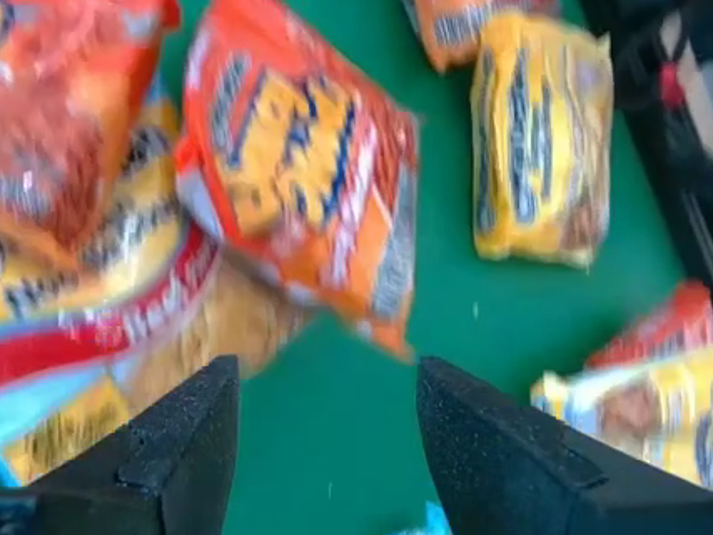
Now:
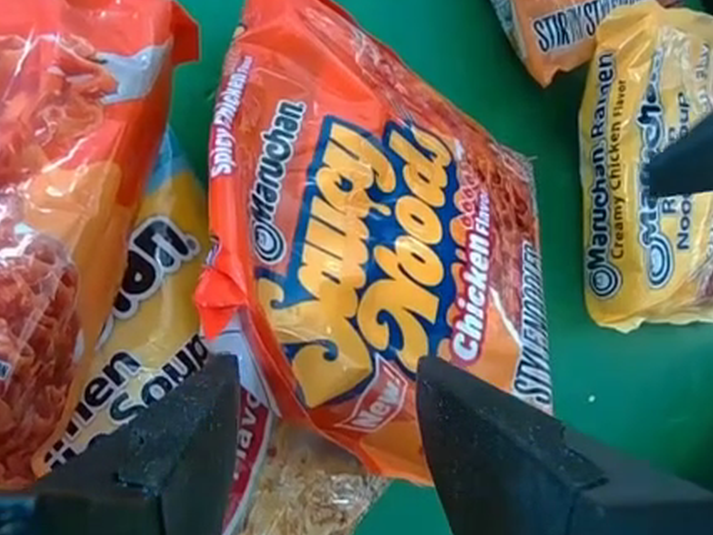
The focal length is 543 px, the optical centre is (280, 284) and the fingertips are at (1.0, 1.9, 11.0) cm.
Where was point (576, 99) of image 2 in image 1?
[468, 87]
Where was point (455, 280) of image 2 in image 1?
[345, 175]
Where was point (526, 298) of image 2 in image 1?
[399, 198]
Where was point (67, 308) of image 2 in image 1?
[97, 154]
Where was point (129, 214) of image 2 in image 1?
[133, 114]
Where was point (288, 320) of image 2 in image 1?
[232, 176]
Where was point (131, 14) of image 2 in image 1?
out of view
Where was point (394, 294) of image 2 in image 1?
[302, 174]
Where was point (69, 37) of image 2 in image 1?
[100, 2]
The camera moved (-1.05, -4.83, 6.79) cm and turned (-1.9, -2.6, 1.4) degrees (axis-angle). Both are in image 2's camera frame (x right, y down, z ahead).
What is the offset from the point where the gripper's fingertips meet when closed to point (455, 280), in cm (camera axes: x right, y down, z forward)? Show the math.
In image 1: (345, 175)
Lens distortion: small
Corrected for the turn = (345, 175) rotated by (1.9, 2.6, -1.4) degrees = (368, 153)
Parallax in y = 153 − 280 = -127 px
Pixels from centre = 153 − 284 = -131 px
Depth = (focal length × move down − pixels from centre × move ahead) / parallax = (543 × (-4.83) − (-131) × 6.79) / (-127) = (-2622.69 − (-889.49)) / (-127) = -1733.2 / (-127) = 13.6 cm
Right of the camera = (x − centre x) × depth / focal length = (455 − 280) × 13.6 / 543 = 4.4 cm
Down from the camera = (y − centre y) × depth / focal length = (280 − 284) × 13.6 / 543 = -0.1 cm
From the fingertips = (right, down, depth) − fingertips = (4.4, -0.1, 13.6) − (1.0, 1.9, 11.0) = (3.4, -2.0, 2.6) cm
Between the fingers? no
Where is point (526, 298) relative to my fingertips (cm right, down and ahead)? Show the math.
In image 1: (399, 198)
Lens distortion: small
Corrected for the turn = (399, 198) rotated by (1.9, 2.6, -1.4) degrees = (423, 175)
Parallax in y = 175 − 298 = -123 px
Pixels from centre = 175 − 284 = -109 px
Depth = (focal length × move down − pixels from centre × move ahead) / parallax = (543 × (-4.83) − (-109) × 6.79) / (-123) = (-2622.69 − (-740.11)) / (-123) = -1882.58 / (-123) = 15.3 cm
Right of the camera = (x − centre x) × depth / focal length = (526 − 280) × 15.3 / 543 = 6.9 cm
Down from the camera = (y − centre y) × depth / focal length = (298 − 284) × 15.3 / 543 = 0.4 cm
From the fingertips = (right, down, depth) − fingertips = (6.9, 0.4, 15.3) − (1.0, 1.9, 11.0) = (5.9, -1.5, 4.3) cm
Between the fingers? no
